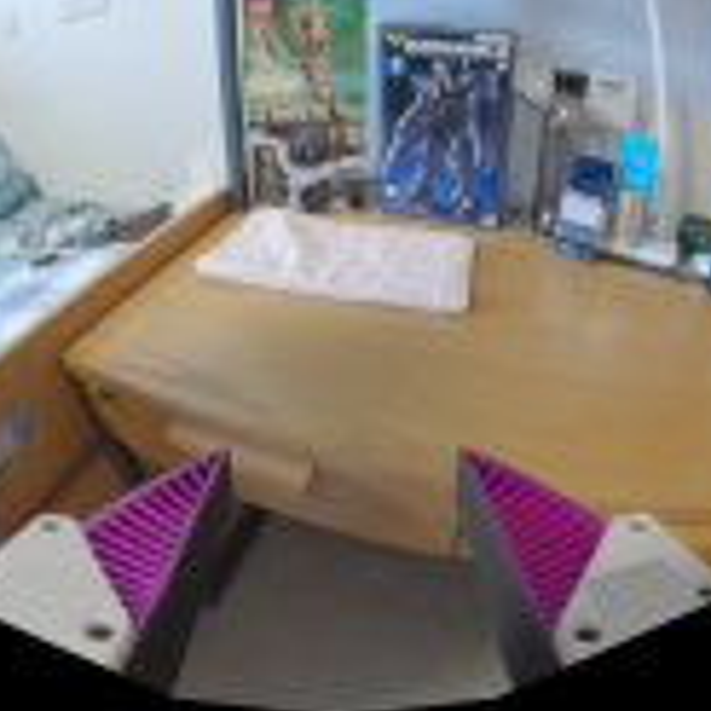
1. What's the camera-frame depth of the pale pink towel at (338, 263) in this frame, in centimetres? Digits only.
65.1
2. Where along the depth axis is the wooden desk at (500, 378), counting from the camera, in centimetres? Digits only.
50.1
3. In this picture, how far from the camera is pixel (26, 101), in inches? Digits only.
43.8
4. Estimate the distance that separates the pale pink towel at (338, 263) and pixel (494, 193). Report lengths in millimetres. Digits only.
269
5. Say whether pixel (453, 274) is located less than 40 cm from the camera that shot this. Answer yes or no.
no
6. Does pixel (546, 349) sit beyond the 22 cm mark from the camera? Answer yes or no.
yes
